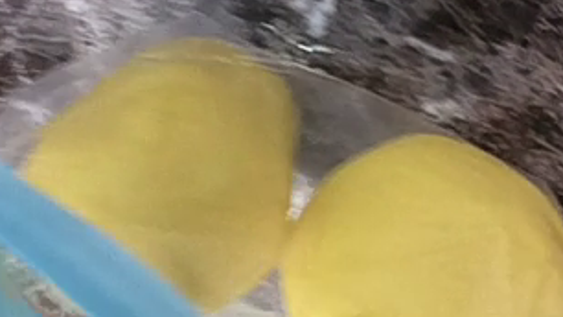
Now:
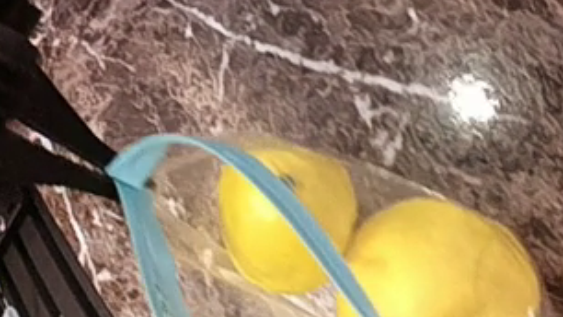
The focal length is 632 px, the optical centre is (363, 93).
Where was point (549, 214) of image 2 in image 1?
[554, 102]
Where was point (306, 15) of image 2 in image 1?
out of view
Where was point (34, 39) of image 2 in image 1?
out of view
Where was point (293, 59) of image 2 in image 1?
out of view
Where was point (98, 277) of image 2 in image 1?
out of view
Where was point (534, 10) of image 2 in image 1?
out of view
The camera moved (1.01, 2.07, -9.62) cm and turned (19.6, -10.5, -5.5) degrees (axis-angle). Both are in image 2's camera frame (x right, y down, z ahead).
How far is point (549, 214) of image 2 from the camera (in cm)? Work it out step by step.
Match in image 1: (554, 102)
Lens distortion: too large to triangulate
Depth ≈ 26.6 cm
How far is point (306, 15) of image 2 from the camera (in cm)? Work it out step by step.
Match in image 1: out of view, so can't triangulate
Depth ≈ 36.8 cm
